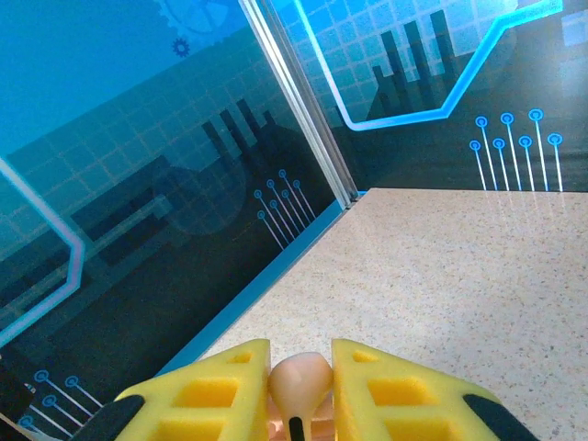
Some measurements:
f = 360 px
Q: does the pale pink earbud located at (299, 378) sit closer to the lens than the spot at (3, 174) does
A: Yes.
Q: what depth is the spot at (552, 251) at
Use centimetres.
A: 44.9
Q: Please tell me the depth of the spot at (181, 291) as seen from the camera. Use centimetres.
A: 65.9
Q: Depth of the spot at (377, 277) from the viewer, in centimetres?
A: 56.2
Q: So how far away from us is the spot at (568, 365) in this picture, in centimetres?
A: 33.8
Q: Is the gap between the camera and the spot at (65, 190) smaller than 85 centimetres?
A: Yes.
